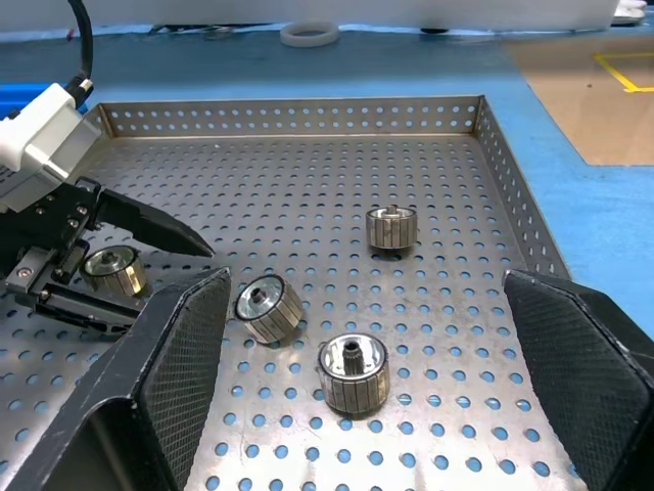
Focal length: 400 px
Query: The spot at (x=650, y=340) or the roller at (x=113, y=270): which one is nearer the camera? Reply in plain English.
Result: When the spot at (x=650, y=340) and the roller at (x=113, y=270) are compared by distance to the camera, the closer is the spot at (x=650, y=340).
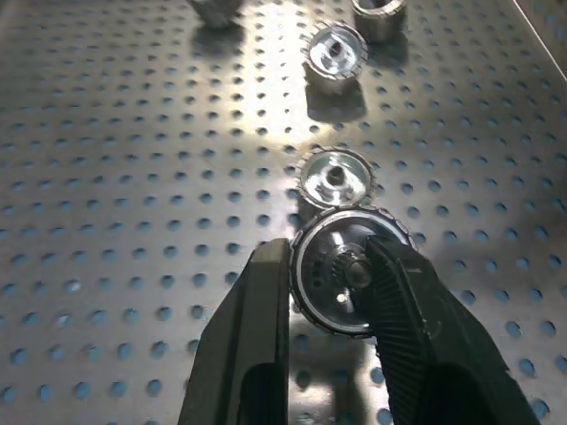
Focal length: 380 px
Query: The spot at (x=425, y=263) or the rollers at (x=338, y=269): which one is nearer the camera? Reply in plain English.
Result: When the spot at (x=425, y=263) and the rollers at (x=338, y=269) are compared by distance to the camera, the closer is the spot at (x=425, y=263).
